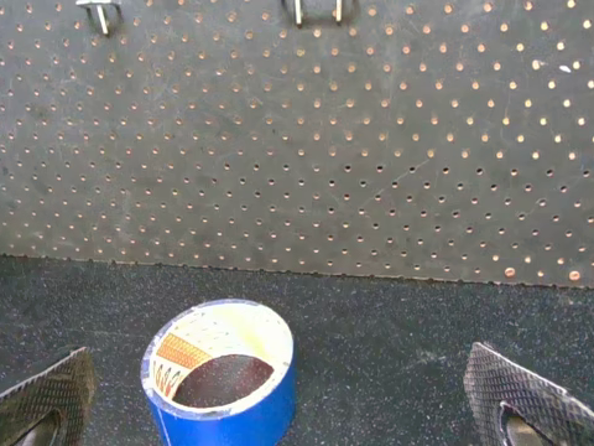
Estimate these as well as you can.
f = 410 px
With the gripper as reference, the tape roll seen at (218, 373) sits to the left.
According to the wrist camera, the tape roll seen at (218, 373) sits relative to the claw's center line at 15.6 cm down.
From the fingertips, the distance to the pegboard seen at (282, 149) comes to 25.7 cm.
